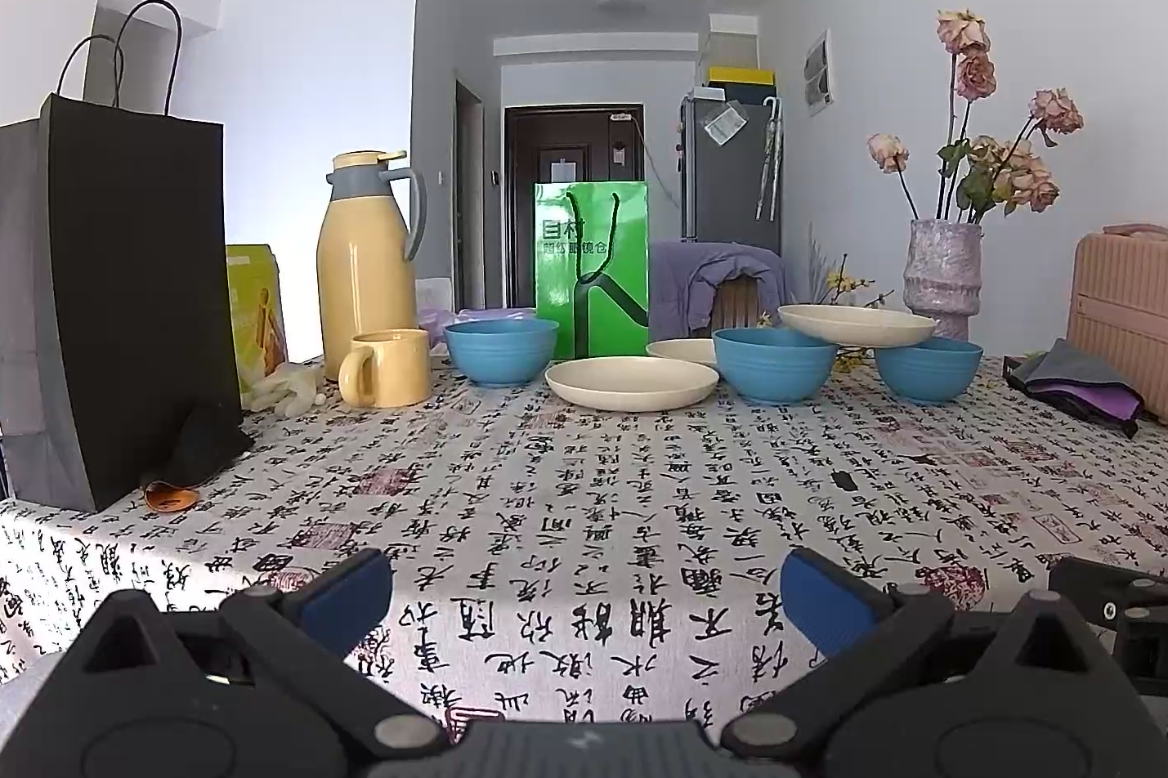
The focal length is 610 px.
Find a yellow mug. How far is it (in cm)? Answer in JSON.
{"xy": [384, 370], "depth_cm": 64.5}
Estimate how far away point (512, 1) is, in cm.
354.6
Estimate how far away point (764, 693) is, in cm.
28.6
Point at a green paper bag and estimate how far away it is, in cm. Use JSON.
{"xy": [592, 230], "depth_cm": 88.3}
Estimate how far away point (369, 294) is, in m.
0.753
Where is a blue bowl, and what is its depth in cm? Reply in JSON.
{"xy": [775, 366], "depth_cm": 61.8}
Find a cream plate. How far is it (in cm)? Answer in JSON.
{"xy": [847, 326], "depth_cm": 59.1}
